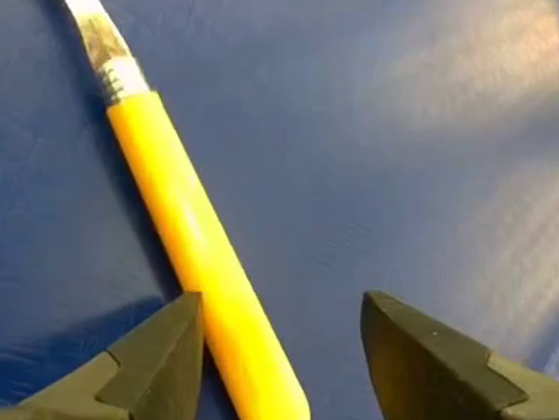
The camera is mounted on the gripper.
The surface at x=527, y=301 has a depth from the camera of 9.2 in.
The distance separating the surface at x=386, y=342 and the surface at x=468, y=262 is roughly 5.1 in.
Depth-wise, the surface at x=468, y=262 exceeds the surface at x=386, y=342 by 4.5 in.
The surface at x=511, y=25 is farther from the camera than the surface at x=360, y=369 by 4.9 in.
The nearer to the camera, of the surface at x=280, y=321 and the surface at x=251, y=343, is the surface at x=251, y=343.
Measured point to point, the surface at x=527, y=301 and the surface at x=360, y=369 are 4.8 in apart.
